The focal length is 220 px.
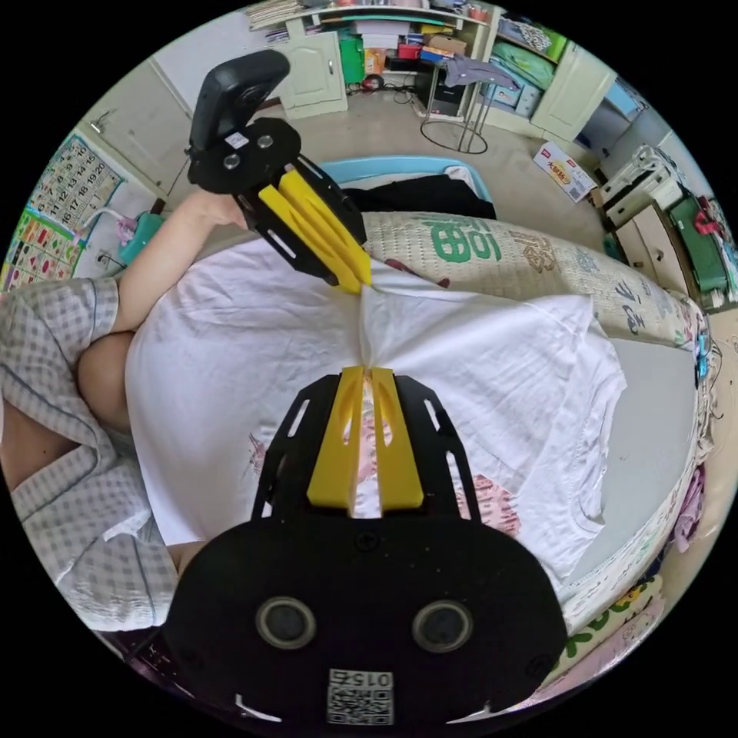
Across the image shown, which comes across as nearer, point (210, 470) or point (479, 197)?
point (210, 470)

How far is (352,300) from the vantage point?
219 mm

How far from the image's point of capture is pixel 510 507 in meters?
0.191

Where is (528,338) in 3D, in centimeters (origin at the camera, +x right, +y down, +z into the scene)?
(18.1, -3.7, 20.1)

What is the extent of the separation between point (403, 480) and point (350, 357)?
0.497 feet

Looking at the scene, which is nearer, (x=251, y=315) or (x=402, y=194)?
(x=251, y=315)

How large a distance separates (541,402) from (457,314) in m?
0.142

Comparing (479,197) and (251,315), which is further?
(479,197)

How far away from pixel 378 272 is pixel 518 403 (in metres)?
0.206

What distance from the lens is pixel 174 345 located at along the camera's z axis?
0.212 metres

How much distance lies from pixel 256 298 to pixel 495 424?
294 mm

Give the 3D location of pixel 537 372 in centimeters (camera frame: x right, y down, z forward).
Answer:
(19.2, 0.0, 19.8)

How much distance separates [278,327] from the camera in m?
0.213

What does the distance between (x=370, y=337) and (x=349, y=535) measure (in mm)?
171

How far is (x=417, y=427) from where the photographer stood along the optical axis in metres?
0.081

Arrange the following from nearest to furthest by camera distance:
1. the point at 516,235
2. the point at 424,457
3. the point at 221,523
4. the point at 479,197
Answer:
the point at 424,457
the point at 221,523
the point at 516,235
the point at 479,197

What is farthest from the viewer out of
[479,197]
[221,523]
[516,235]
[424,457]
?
[479,197]

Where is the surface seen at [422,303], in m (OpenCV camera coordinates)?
(0.057, -0.070, 0.209)

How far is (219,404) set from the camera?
203 millimetres

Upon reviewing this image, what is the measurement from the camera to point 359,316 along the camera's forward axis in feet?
0.700

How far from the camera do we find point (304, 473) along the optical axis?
6.5cm

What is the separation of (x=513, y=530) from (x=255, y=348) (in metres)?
0.374

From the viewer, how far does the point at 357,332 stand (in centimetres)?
21.0
